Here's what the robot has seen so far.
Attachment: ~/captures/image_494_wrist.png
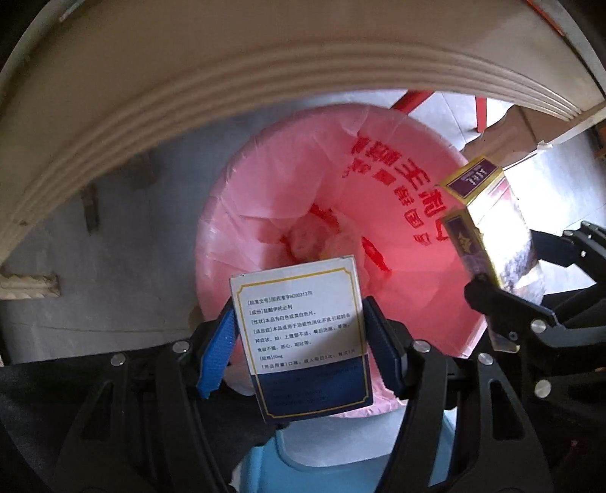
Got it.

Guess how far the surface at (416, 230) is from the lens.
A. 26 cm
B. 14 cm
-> A.
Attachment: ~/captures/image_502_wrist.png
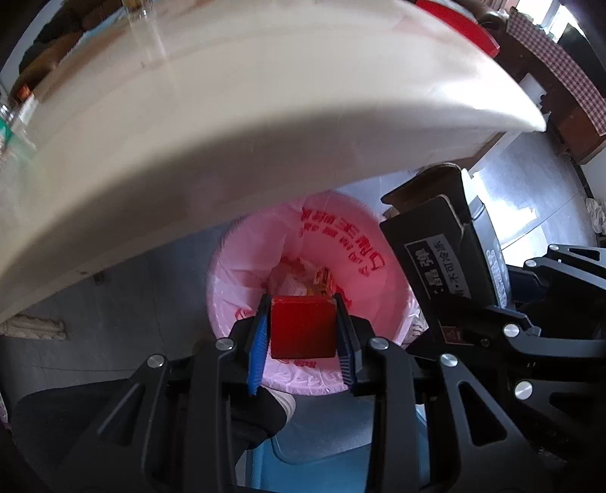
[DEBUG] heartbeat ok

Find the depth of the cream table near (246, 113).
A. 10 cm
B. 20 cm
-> A.
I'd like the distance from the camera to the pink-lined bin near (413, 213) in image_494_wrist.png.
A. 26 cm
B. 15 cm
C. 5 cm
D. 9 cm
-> A.
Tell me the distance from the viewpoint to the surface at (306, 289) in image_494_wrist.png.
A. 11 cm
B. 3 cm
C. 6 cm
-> A.
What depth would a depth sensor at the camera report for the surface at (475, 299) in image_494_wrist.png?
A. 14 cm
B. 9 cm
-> B.
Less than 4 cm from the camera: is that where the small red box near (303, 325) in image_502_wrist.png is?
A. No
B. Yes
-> A.
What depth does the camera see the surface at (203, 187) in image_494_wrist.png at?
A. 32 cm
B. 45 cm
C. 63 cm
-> B.
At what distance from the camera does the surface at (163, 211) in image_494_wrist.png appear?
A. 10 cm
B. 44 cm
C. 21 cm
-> B.
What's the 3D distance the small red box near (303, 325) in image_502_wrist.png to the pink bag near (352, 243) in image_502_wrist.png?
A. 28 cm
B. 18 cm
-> A.
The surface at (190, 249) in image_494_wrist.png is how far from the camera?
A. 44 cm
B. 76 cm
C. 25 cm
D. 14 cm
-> A.
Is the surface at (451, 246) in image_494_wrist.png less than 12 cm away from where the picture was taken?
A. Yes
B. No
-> B.
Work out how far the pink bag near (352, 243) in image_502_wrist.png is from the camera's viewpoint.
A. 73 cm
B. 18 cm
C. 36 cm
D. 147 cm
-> C.
